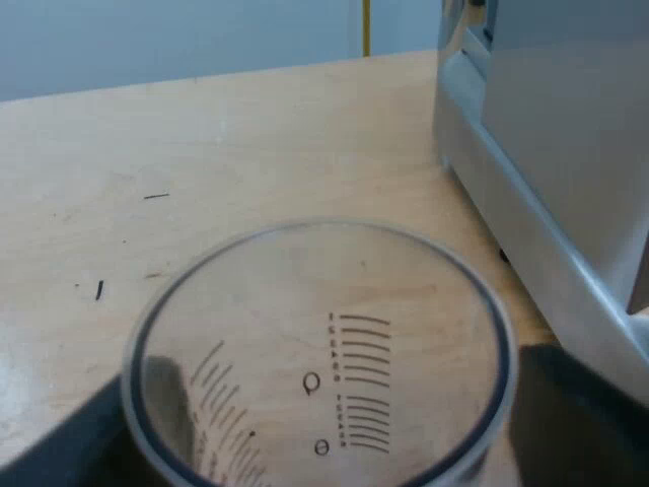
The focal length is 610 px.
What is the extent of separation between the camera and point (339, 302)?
0.360 ft

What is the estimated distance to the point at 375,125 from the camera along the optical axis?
1.165 ft

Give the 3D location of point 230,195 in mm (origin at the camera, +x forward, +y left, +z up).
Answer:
(310, 52, 32)

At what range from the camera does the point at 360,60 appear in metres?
0.425

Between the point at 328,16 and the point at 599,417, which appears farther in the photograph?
the point at 328,16

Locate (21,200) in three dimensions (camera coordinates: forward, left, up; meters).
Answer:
(0.317, 0.159, 0.030)

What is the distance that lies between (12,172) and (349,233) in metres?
0.298

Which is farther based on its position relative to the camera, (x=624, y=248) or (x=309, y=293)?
(x=624, y=248)

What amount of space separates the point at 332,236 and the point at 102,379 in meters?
0.156

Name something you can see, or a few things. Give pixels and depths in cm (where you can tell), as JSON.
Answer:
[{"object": "wooden table", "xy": [203, 152], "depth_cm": 34.3}, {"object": "measuring glass", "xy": [314, 335]}]

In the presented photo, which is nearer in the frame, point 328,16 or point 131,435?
point 131,435

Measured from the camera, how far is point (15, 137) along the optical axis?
368 mm

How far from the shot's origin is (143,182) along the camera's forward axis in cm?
32.4

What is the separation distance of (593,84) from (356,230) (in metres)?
0.104

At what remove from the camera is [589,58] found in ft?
0.556

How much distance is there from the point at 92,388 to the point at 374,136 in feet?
0.661

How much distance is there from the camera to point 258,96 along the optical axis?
39.2cm

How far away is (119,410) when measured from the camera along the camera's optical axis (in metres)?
0.093
